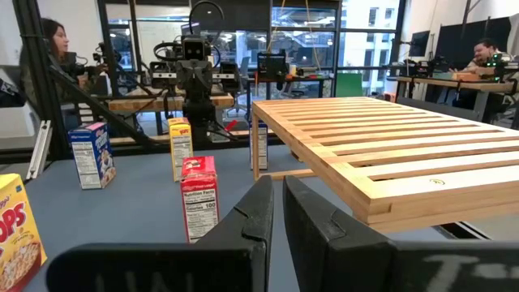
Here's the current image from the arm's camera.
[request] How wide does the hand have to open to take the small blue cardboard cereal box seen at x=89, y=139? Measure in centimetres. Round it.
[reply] Probably around 8 cm.
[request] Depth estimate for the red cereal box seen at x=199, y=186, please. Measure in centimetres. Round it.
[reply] The red cereal box seen at x=199, y=186 sits about 30 cm away.
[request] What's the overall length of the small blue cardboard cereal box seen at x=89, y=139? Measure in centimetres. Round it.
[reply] Estimated 13 cm.
